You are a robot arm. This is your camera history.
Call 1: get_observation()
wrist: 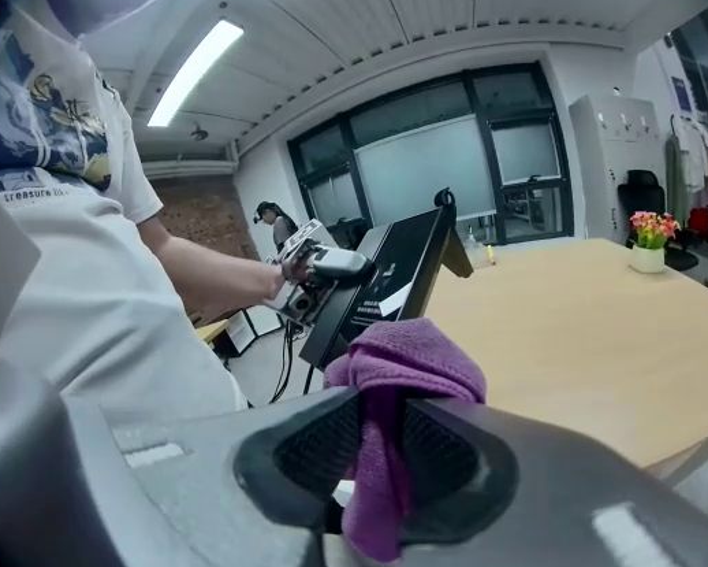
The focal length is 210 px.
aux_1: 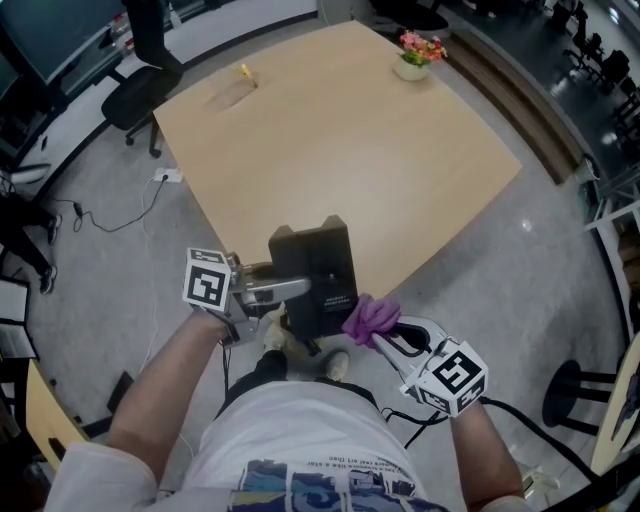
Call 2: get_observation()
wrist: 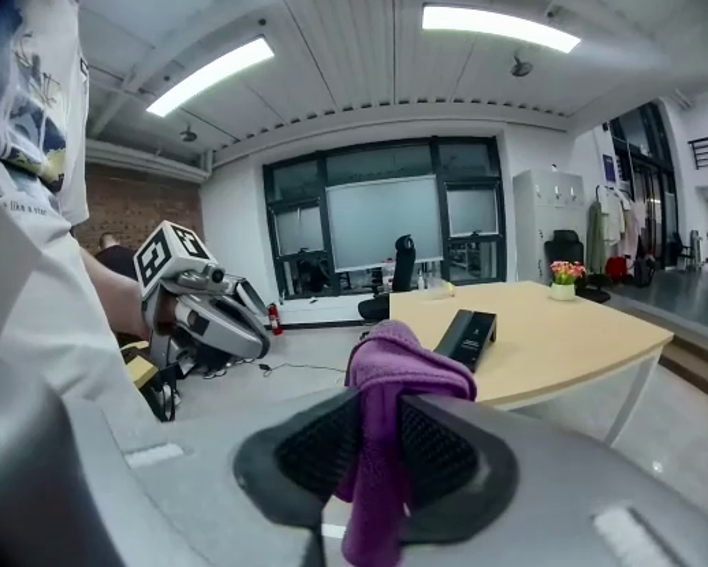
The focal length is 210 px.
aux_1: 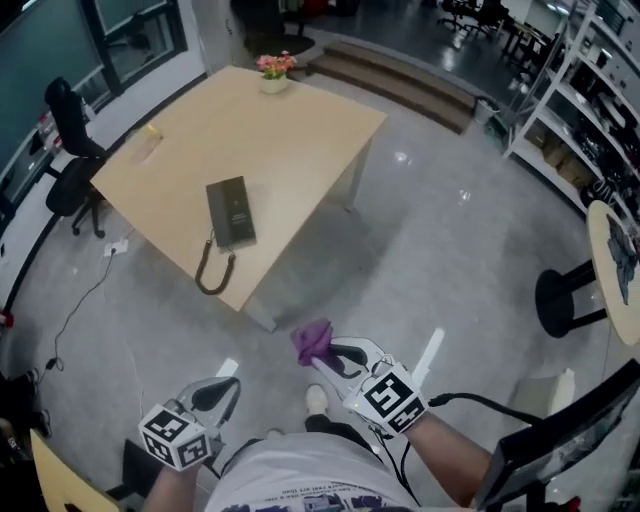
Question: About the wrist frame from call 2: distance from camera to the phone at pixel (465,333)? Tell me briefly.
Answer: The camera sees the phone at pixel (465,333) at a depth of 0.46 m.

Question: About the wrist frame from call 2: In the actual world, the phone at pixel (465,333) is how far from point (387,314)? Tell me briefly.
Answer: The phone at pixel (465,333) and point (387,314) sit about 1.47 m from each other.

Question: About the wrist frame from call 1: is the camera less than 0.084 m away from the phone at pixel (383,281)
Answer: no

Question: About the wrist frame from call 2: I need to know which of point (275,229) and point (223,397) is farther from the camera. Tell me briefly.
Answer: When point (275,229) and point (223,397) are compared by camera distance, the farther is point (275,229).

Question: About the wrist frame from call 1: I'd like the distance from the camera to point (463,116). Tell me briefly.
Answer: Relative to the camera, point (463,116) sits at a depth of 1.78 m.

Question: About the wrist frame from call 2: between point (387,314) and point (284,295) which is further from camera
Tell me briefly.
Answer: Ranking point (387,314) and point (284,295) by depth, the farther comes out as point (284,295).

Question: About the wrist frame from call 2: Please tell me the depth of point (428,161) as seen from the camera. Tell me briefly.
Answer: The estimated depth of point (428,161) from the camera is 2.51 m.

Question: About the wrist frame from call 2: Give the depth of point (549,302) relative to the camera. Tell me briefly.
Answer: From where the picture was taken, point (549,302) is about 0.71 m away.

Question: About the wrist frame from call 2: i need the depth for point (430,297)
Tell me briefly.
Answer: Point (430,297) sits 1.06 m from the camera.

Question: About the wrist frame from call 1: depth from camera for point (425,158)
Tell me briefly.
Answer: Point (425,158) appears at a camera distance of 2.12 m.

